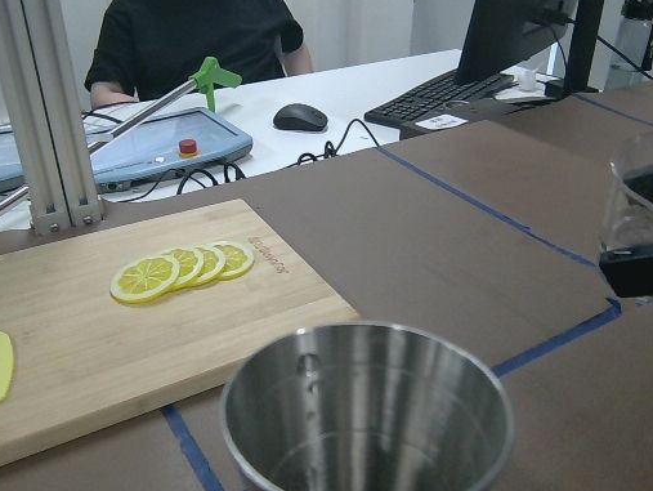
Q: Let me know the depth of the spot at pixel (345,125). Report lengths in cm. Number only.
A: 118.6
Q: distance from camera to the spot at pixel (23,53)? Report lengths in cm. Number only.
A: 50.9
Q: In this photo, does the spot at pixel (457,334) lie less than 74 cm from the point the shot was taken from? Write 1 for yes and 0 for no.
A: 1
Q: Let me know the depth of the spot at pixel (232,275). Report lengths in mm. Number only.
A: 506
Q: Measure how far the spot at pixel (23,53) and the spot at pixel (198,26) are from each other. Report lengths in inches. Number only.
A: 42.3
